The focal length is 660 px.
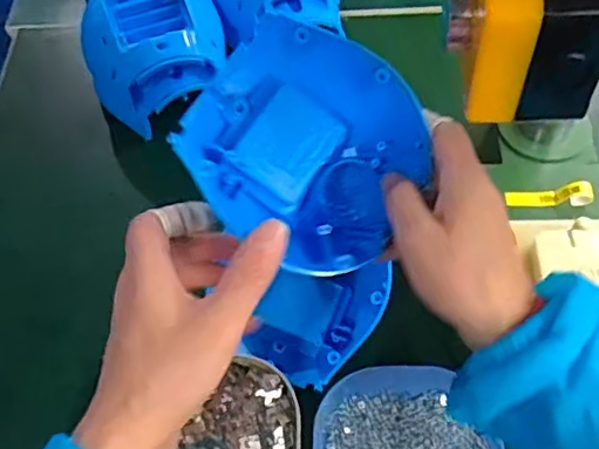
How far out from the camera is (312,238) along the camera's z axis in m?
0.405

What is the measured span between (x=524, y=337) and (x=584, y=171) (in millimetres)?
272

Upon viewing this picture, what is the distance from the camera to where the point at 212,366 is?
0.319 metres

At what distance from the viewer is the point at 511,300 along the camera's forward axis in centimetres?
32.6

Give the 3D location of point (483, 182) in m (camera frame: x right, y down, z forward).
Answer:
(0.100, -0.023, 0.356)

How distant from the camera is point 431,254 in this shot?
0.338 m

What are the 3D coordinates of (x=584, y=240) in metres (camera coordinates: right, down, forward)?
(0.192, 0.011, 0.439)

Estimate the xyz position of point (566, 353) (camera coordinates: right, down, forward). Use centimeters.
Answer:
(12.4, 6.0, 30.4)

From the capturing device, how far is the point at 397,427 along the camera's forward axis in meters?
0.476

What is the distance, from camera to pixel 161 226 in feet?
1.222

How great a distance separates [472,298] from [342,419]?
0.191m

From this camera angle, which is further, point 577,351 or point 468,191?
point 468,191

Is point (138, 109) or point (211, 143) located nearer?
point (211, 143)

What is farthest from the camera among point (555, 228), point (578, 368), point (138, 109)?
point (138, 109)

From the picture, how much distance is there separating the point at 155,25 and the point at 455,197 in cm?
36.6

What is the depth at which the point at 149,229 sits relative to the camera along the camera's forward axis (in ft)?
1.188

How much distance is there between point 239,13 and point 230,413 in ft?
1.212

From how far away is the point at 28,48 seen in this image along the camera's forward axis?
0.720 metres

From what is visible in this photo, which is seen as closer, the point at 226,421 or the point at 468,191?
the point at 468,191

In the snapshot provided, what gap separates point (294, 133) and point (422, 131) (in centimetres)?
7.7

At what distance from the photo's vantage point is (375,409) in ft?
1.585

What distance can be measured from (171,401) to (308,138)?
17.8cm

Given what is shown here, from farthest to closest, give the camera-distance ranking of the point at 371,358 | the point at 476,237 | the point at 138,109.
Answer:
the point at 371,358 > the point at 138,109 > the point at 476,237
